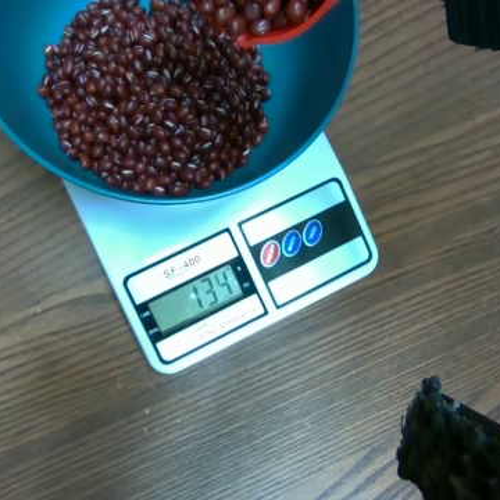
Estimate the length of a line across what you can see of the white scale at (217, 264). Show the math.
Physical size ≈ 15.0 cm
Opposite edges: (112, 282), (343, 174)
Size in the image = sqrt((343 - 112)^2 + (282 - 174)^2) = 255 px
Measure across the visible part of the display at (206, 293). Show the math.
Physical size ≈ 5.2 cm
Opposite edges: (155, 317), (237, 279)
Size in the image = sqrt((237 - 155)^2 + (317 - 279)^2) = 90 px
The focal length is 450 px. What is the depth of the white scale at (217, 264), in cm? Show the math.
Depth = focal length * physical size / size in the image = 450 * 15.0 / 255 = 26.5 cm
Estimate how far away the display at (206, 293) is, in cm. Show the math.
Depth = focal length * physical size / size in the image = 450 * 5.2 / 90 = 26.0 cm
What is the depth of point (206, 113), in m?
0.233
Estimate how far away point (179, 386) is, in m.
0.271
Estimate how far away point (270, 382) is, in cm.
27.5
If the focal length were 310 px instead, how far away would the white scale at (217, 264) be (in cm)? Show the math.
Depth = focal length * physical size / size in the image = 310 * 15.0 / 255 = 18.2 cm
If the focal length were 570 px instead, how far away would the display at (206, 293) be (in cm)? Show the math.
Depth = focal length * physical size / size in the image = 570 * 5.2 / 90 = 32.9 cm
